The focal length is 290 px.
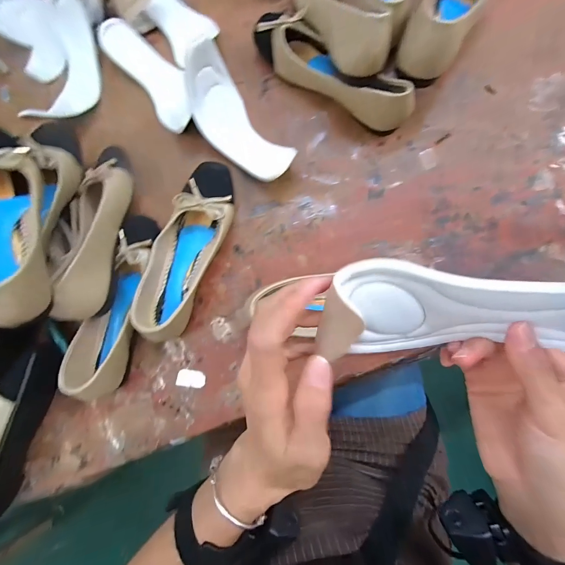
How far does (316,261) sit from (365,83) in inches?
8.83

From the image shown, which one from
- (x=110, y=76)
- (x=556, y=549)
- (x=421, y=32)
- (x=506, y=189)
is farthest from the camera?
(x=110, y=76)

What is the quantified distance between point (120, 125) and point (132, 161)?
58 mm

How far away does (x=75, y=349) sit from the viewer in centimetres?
36.9

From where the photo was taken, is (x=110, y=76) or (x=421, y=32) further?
(x=110, y=76)

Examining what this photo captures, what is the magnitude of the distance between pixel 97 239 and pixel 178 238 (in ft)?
0.321

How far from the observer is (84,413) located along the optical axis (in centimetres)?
41.2

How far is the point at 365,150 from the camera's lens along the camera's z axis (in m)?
0.394

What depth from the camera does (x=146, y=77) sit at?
44.0cm

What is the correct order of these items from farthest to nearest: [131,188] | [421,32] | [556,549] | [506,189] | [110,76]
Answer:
[110,76]
[131,188]
[506,189]
[421,32]
[556,549]

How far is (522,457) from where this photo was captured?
18.5 cm

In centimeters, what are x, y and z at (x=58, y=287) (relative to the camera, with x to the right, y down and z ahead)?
(-24.2, 0.5, 31.3)

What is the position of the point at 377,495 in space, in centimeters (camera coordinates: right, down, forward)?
(11.7, 26.1, 35.4)

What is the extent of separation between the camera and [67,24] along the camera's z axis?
44.6 centimetres

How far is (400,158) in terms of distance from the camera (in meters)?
0.383

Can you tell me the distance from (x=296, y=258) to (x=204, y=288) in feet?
0.445

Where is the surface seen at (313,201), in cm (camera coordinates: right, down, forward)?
(4.3, -11.2, 39.9)

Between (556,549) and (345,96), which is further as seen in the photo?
(345,96)

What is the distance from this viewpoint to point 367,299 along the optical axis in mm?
194

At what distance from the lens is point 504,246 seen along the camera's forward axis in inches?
14.04

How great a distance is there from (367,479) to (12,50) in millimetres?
870

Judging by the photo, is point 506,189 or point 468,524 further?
point 506,189

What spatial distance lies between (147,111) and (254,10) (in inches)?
9.41
